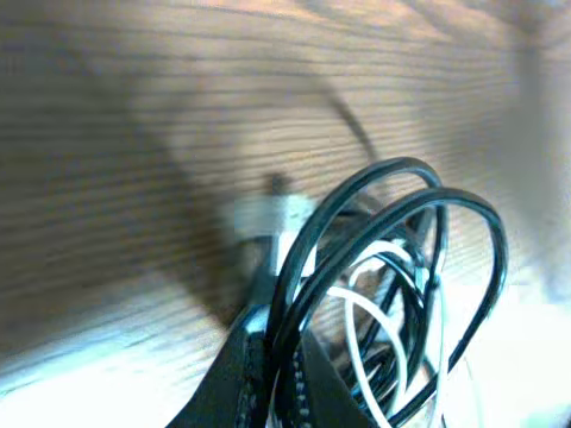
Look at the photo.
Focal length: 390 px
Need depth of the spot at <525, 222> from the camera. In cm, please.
It's roughly 31.0cm from the lens.
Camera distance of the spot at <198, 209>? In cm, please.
Somewhere near 12.2cm.
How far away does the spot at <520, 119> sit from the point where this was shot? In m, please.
Its depth is about 0.289m.
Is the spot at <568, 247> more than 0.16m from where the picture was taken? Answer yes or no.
Yes
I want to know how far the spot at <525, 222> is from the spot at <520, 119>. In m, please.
I get 0.082m.
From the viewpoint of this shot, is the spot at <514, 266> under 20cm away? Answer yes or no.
No
